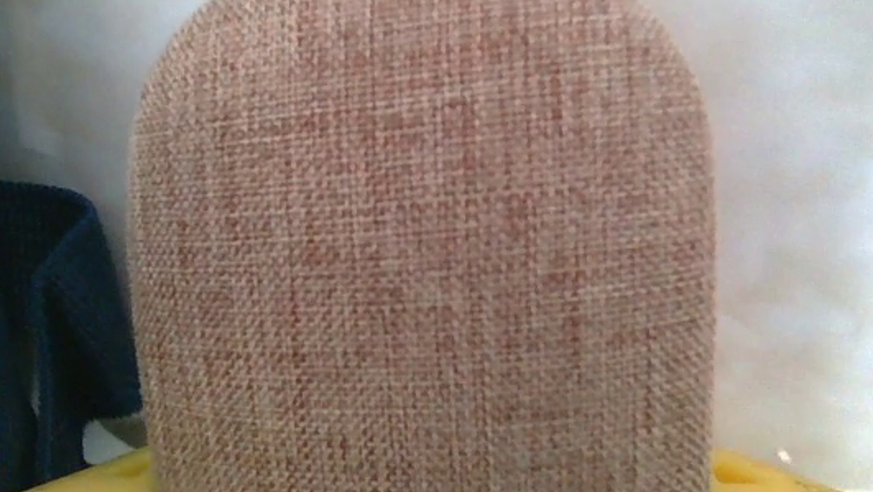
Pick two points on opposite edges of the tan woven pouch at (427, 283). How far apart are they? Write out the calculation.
Real size ≈ 5.7 cm
Opposite edges: (133, 283), (712, 283)
Size in the image = 712 − 133 = 579 px
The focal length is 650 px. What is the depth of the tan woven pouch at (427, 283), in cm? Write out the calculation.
Depth = focal length × real size ÷ size in the image = 650 × 5.7 ÷ 579 = 6.4 cm
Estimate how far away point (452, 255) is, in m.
0.060
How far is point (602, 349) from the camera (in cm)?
6.0
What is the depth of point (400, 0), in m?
0.060
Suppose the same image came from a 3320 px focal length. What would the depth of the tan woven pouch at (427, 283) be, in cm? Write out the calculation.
Depth = focal length × real size ÷ size in the image = 3320 × 5.7 ÷ 579 = 32.7 cm
